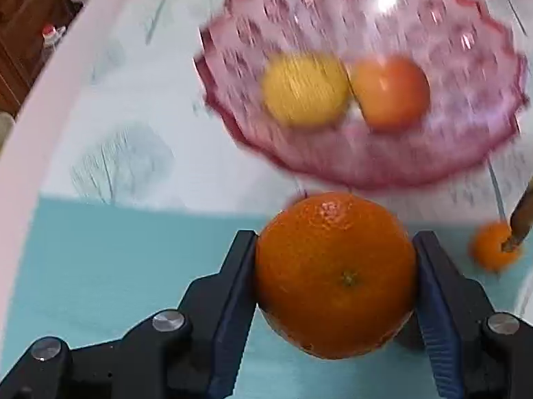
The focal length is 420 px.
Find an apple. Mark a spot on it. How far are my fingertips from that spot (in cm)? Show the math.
Where the fingertips would meet: pixel (328, 246), depth: about 13.1 cm
Apple: pixel (390, 92), depth: about 32.1 cm
Forward = object depth - fingertip depth = 32.1 - 13.1 = 19.0 cm
Right of the fingertips: about 4.8 cm
Down from the fingertips: about -6.9 cm
Total distance = sqrt(forward^2 + right^2 + down^2) = sqrt(19.0^2 + 4.8^2 + (-6.9)^2) = 20.8 cm
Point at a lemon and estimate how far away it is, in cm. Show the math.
Pixel: (306, 89)
Edge pixels: (260, 92), (352, 89)
Span in the image = sqrt((352 - 260)^2 + (92 - 89)^2) = 92 px
Physical span: about 7.1 cm
Depth = focal length * physical span / span in the image = 420 * 7.1 / 92 = 32.4 cm
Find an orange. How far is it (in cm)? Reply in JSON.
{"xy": [336, 276], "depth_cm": 9.6}
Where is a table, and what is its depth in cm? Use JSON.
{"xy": [127, 57], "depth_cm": 41.7}
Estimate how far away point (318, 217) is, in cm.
10.5
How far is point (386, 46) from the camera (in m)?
0.42
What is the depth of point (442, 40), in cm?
40.1
